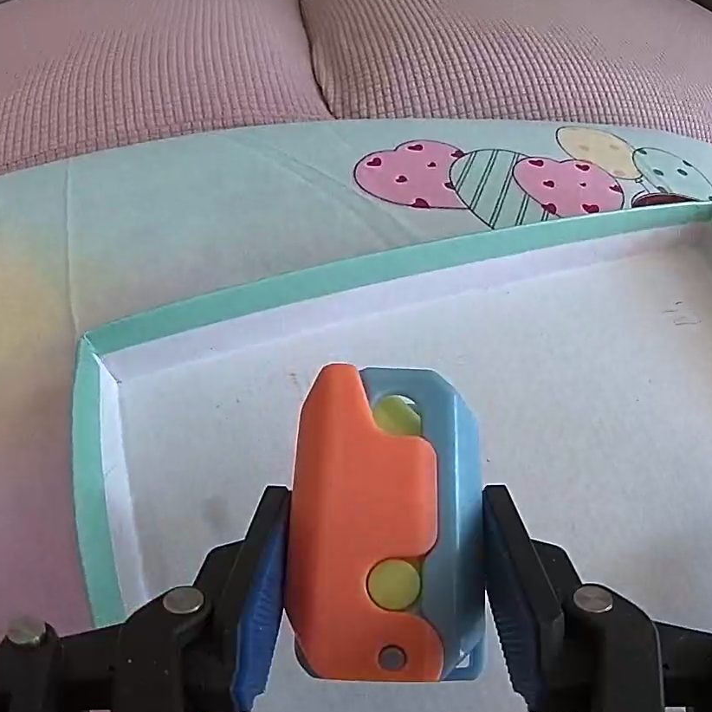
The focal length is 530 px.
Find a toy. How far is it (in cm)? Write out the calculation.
Position in the image: (388, 523)
Edges: (288, 522), (482, 522)
Span in pixels = 482 - 288 = 194 px
Actual span ≈ 3.9 cm
Distance = focal length · actual span / span in pixels = 530 · 3.9 / 194 = 10.7 cm
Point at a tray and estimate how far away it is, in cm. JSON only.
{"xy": [98, 462], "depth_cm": 14.4}
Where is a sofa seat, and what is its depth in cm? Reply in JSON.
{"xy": [124, 64], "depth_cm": 33.3}
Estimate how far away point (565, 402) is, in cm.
18.8
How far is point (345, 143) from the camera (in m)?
0.269
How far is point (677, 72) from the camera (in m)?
0.395
